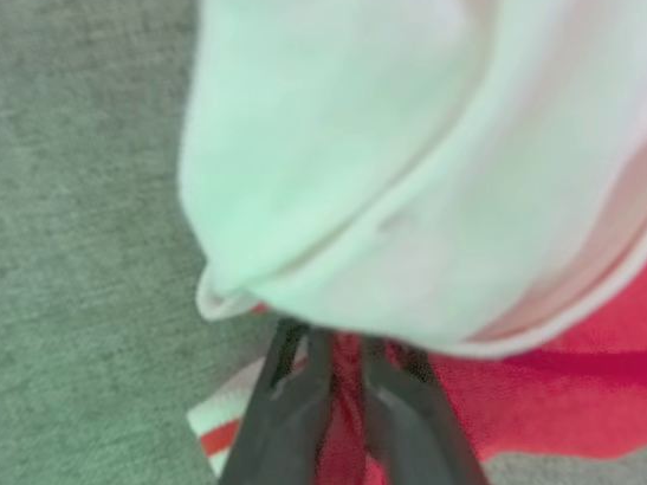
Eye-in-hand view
closer to camera (the spot at pixel (432, 411) vs the spot at pixel (635, 336)): spot at pixel (432, 411)
the spot at pixel (178, 240) to the spot at pixel (165, 199) dist (meters): 0.006
the spot at pixel (622, 337) camera depth (meters): 0.092
depth reading for the spot at pixel (27, 1) (meters): 0.070
measured depth of the spot at pixel (178, 240) (meters): 0.080
estimated depth of the spot at pixel (130, 234) (meters): 0.079
